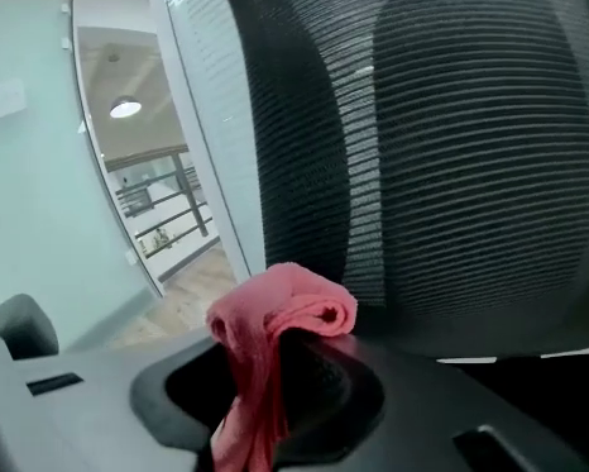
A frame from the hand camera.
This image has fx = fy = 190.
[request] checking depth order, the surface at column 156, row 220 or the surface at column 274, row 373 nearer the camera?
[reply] The surface at column 274, row 373
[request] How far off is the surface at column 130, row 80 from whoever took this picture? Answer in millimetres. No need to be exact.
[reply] 1705 mm
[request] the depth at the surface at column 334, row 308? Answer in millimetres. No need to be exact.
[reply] 96 mm
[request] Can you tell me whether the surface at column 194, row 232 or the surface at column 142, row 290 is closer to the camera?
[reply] The surface at column 142, row 290
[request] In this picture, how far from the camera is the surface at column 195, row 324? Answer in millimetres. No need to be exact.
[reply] 856 mm
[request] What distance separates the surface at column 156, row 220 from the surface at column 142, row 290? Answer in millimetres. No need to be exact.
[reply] 608 mm
